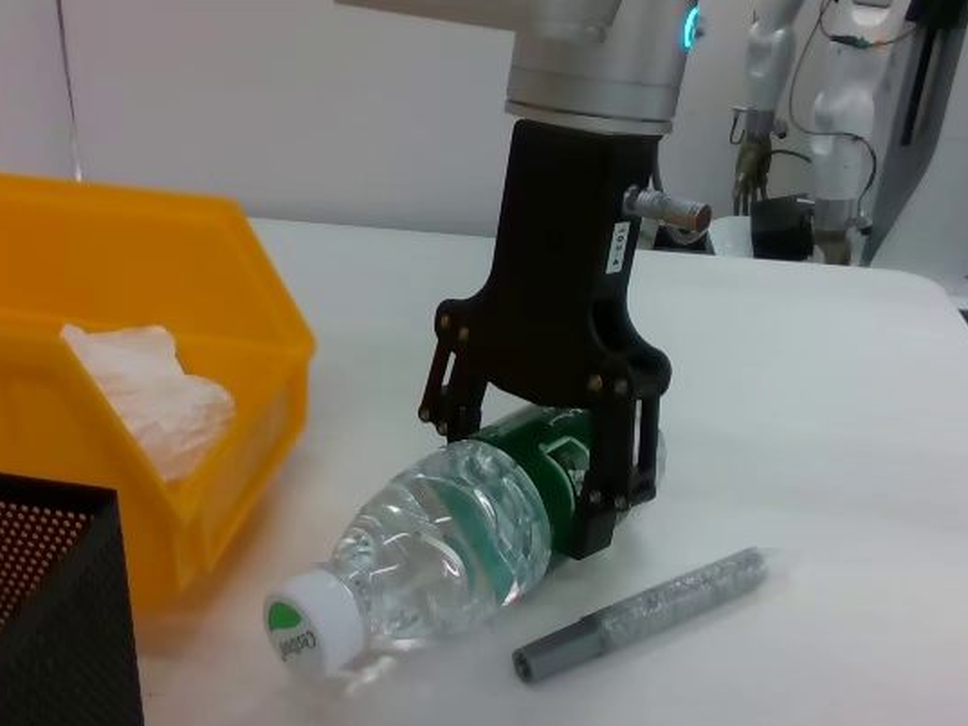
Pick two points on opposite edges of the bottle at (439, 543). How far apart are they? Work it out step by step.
Actual size ≈ 5.7 cm
Endpoints: (394, 476), (488, 617)
Size in the image = √((488 − 394)² + (617 − 476)²) = 169 px
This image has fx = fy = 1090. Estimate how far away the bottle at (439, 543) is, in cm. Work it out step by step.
Distance = focal length × actual size / size in the image = 1090 × 5.7 / 169 = 36.8 cm
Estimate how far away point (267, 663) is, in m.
0.38
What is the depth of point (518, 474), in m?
0.38
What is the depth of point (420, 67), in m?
0.74
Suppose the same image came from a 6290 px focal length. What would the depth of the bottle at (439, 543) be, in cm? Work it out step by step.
Distance = focal length × actual size / size in the image = 6290 × 5.7 / 169 = 212.1 cm
